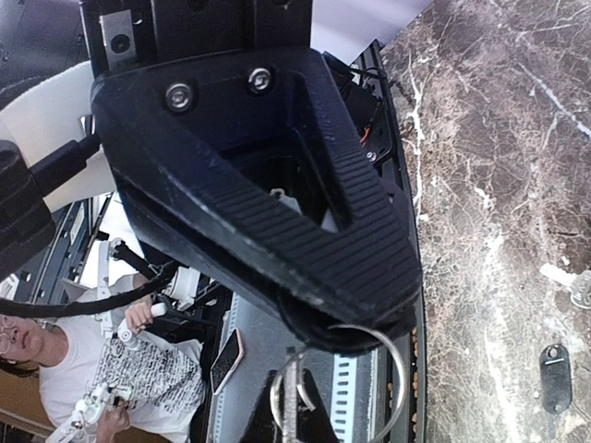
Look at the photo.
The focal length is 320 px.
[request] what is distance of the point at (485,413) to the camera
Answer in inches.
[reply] About 6.8 in
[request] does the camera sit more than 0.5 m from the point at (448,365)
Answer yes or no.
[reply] No
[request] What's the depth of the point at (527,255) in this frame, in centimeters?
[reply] About 19.4 cm
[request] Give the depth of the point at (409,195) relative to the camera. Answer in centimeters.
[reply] About 34.0 cm
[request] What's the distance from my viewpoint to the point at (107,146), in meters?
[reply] About 0.069 m
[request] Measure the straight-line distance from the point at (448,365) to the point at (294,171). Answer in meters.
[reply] About 0.226 m
